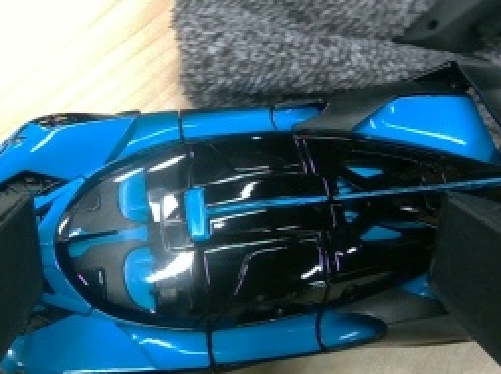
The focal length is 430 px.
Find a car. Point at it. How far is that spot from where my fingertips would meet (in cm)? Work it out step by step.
Where the fingertips would meet: at (229, 212), depth ≈ 11.4 cm
Car: at (236, 220), depth ≈ 9.2 cm
Ahead = object depth - fingertip depth = 9.2 - 11.4 = -2.2 cm
Right of the fingertips ≈ 0.0 cm
Down from the fingertips ≈ 0.0 cm
Total distance = √(ahead² + right² + down²) = √((-2.2)² + 0.0² + 0.0²) = 2.2 cm
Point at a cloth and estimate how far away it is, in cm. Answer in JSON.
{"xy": [292, 14], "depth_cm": 12.3}
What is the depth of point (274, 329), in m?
0.09
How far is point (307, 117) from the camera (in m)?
0.11
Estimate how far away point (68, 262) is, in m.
0.10
